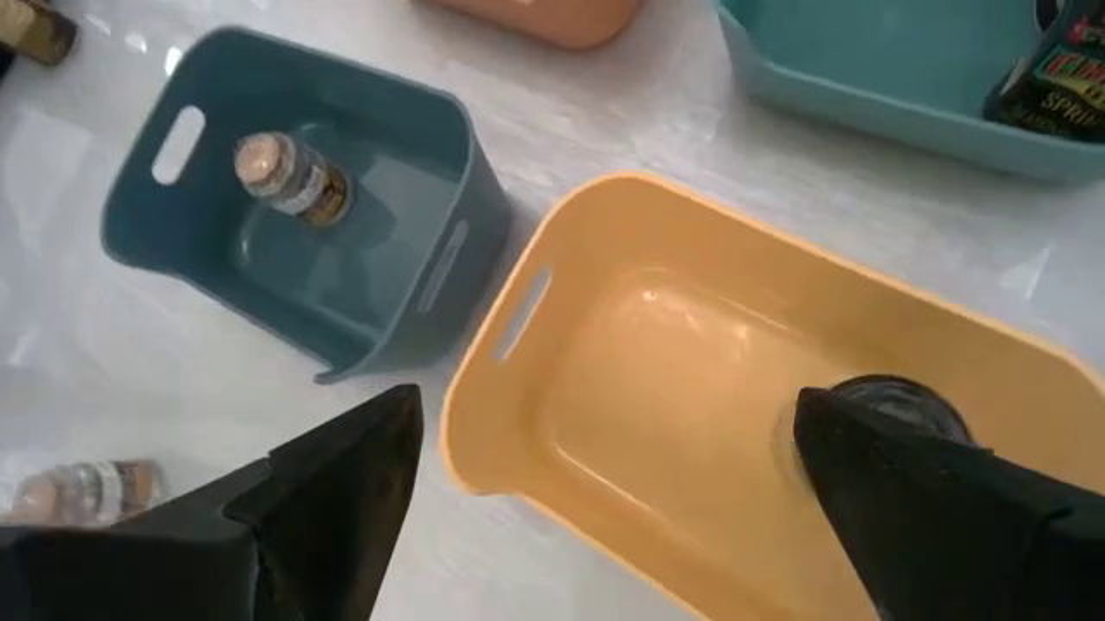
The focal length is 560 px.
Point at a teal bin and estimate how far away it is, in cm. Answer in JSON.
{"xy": [363, 287], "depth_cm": 33.9}
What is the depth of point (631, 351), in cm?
28.5
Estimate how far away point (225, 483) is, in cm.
6.6
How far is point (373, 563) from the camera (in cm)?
8.5
